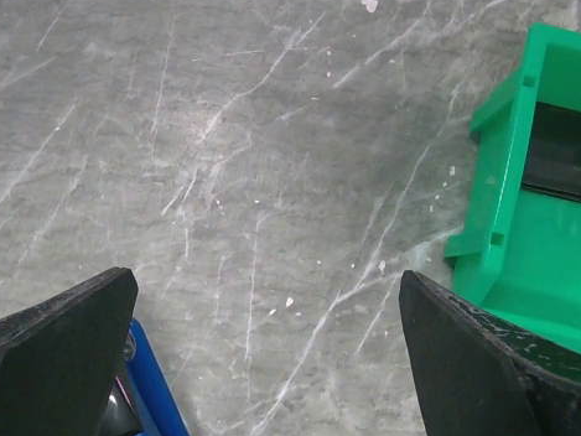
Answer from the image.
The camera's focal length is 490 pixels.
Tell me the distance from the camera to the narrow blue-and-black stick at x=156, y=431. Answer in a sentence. The distance from the camera to the narrow blue-and-black stick at x=156, y=431 is 28.7 cm.
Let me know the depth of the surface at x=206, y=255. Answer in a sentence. Along the camera's viewing axis, the surface at x=206, y=255 is 33.1 cm out.
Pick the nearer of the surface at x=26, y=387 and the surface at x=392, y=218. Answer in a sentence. In the comparison between the surface at x=26, y=387 and the surface at x=392, y=218, the closer to the camera is the surface at x=26, y=387.
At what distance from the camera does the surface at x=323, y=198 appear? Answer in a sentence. The surface at x=323, y=198 lies at roughly 33.6 cm from the camera.
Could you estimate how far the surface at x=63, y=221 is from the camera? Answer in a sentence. The surface at x=63, y=221 lies at roughly 33.4 cm from the camera.
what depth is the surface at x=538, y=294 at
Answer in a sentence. From the look of it, the surface at x=538, y=294 is 32.7 cm from the camera.
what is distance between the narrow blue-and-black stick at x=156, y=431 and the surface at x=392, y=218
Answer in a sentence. Measured in 3D, the distance from the narrow blue-and-black stick at x=156, y=431 to the surface at x=392, y=218 is 20.2 cm.
